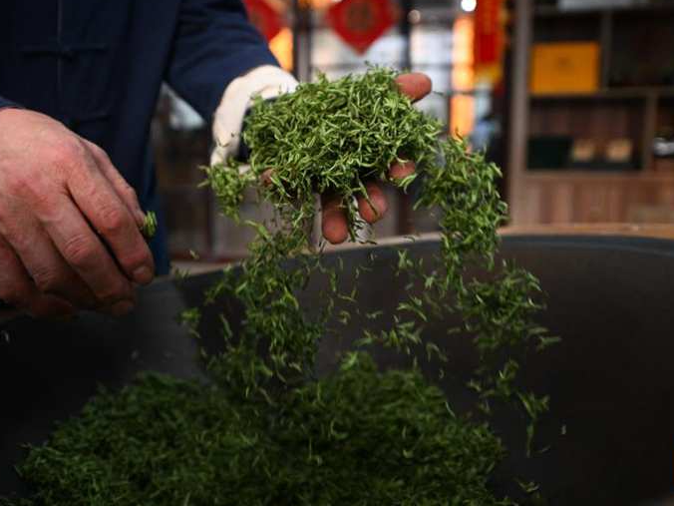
camera range to the spot at pixel (x=392, y=387) (centimetres): 110
farther one between the spot at pixel (x=71, y=242) and the spot at pixel (x=601, y=76): spot at pixel (x=601, y=76)
the yellow box on shelf camera range (centimetres): 372
the spot at pixel (x=505, y=57) z distance from camera (centimetres): 389
the yellow box on shelf @ (x=564, y=67)–the spot at pixel (x=392, y=387) distance (centimetres): 293
